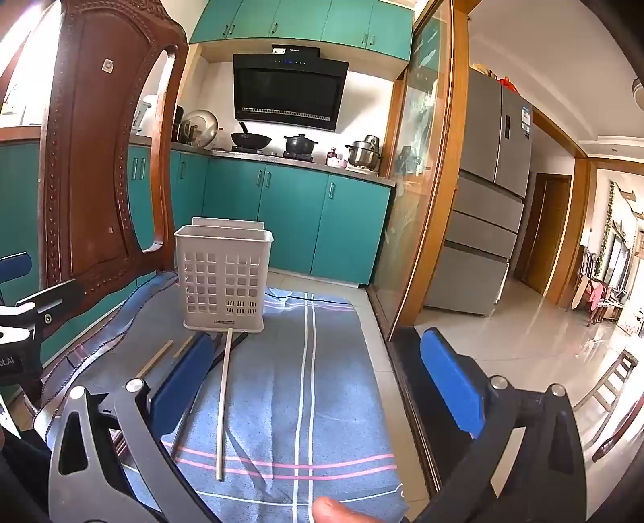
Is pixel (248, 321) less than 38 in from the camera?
yes
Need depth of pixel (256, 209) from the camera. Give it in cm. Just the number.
163.2
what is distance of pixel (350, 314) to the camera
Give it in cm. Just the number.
48.5
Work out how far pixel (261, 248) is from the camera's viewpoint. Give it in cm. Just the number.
34.9
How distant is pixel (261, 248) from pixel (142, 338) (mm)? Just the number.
238
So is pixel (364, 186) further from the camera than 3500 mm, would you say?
no
